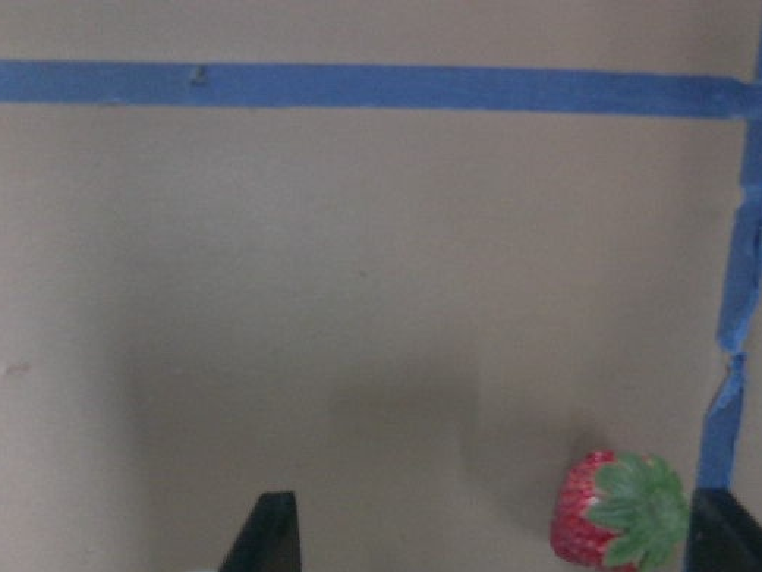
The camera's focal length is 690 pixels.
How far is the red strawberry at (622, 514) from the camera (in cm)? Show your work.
Physical span ≈ 2.9 cm
Edge pixels: (608, 571), (637, 455)
Span in pixels = √((637 - 608)² + (571 - 455)²) = 120 px
Distance = focal length · physical span / span in pixels = 690 · 2.9 / 120 = 16.7 cm
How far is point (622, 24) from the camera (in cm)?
16.0
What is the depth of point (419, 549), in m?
0.190
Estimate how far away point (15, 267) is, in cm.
17.3
